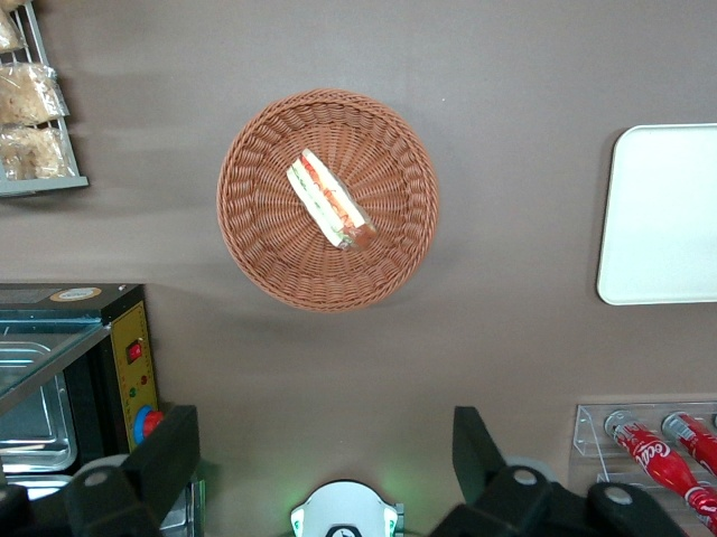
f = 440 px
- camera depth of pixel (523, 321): 68.4 cm.
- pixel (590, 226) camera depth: 64.4 cm.
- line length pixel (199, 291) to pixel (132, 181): 18.3 cm.
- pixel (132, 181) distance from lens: 61.6 cm.
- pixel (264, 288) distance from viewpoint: 60.2 cm.
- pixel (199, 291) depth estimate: 66.2 cm.
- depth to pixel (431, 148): 61.0 cm.
